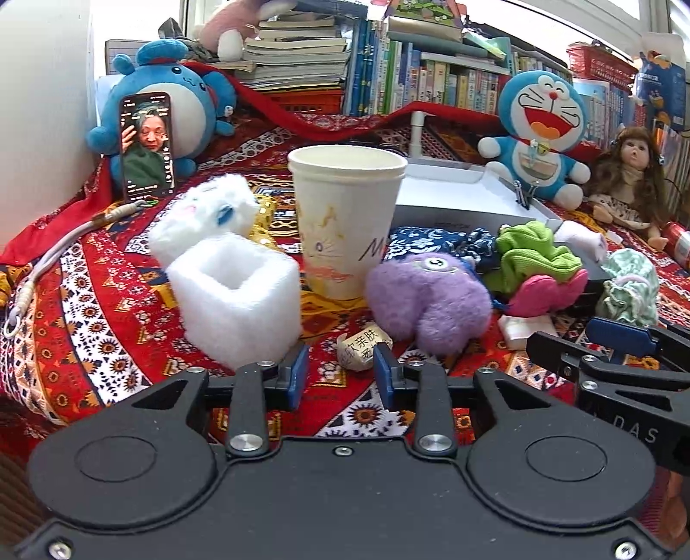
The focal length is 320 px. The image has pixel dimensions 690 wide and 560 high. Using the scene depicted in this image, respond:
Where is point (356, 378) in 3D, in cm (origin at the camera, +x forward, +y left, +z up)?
(16.7, -0.7, -5.8)

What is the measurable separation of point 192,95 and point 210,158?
0.141 m

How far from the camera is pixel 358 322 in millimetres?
203

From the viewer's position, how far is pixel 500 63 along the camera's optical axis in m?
0.536

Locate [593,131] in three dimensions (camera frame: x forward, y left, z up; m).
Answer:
(0.565, -0.627, 0.352)

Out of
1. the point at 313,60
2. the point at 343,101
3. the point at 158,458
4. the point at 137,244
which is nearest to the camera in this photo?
the point at 158,458

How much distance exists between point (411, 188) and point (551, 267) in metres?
0.292

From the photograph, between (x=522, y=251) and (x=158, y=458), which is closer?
(x=158, y=458)

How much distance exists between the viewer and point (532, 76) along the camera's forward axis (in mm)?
406

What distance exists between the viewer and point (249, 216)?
0.202 m

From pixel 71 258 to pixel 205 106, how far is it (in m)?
0.339

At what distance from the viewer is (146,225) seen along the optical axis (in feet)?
1.035

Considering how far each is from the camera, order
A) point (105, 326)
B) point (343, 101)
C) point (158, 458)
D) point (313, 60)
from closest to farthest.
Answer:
point (158, 458) → point (105, 326) → point (313, 60) → point (343, 101)

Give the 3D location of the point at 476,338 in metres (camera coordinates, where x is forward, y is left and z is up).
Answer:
(0.197, -0.088, -0.045)

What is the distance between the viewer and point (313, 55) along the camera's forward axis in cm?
48.9

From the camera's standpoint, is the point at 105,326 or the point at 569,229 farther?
the point at 569,229

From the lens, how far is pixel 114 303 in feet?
0.653

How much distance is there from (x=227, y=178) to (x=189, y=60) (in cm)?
50.7

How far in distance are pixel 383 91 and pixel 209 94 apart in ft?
1.084

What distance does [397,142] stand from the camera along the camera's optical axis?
2.023 feet

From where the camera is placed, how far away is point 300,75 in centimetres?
50.6

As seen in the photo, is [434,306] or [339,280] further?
[339,280]

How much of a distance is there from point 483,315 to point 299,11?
2.073ft
